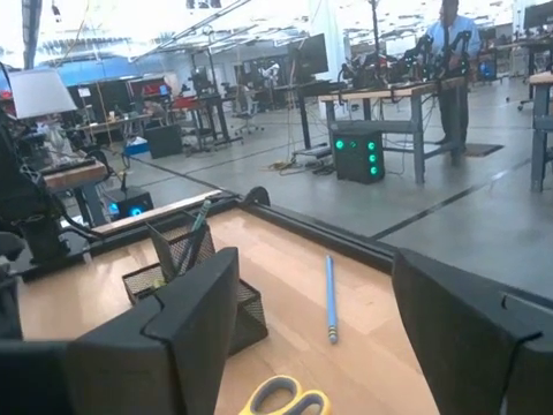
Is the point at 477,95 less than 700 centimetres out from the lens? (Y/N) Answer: Y
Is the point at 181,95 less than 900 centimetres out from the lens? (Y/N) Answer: Y
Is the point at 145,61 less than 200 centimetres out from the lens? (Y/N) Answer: N
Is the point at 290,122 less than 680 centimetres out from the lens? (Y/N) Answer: Y
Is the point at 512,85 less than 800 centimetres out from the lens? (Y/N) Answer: Y
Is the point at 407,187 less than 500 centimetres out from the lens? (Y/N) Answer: Y
